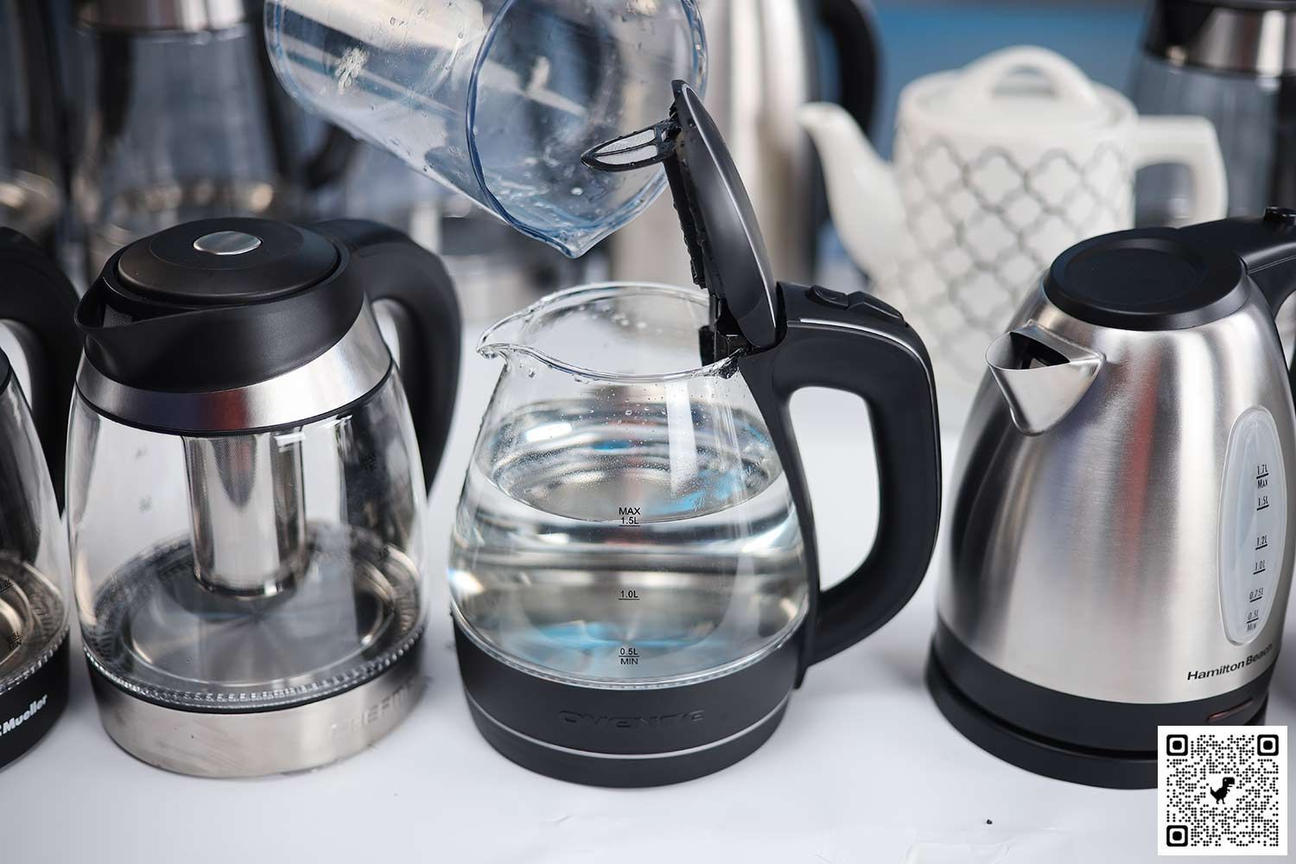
Let's figure out how wide the glass electric kettle located at [673, 496] is. Round it. Say it as you would aloud.
Nineteen centimetres

Looking at this photo, is the white ceramic teapot located at [994, 191] or the black kettle lid located at [217, 305] farther from where the picture was taken?
The white ceramic teapot

Can you estimate how long the glass electric kettle located at [673, 496] is? Round it. Say it as you would aloud.
Twenty-eight centimetres

Guess how far the glass electric kettle located at [673, 496] is from the lens. Round it. Say it as you would aloud.
Eighty-four centimetres

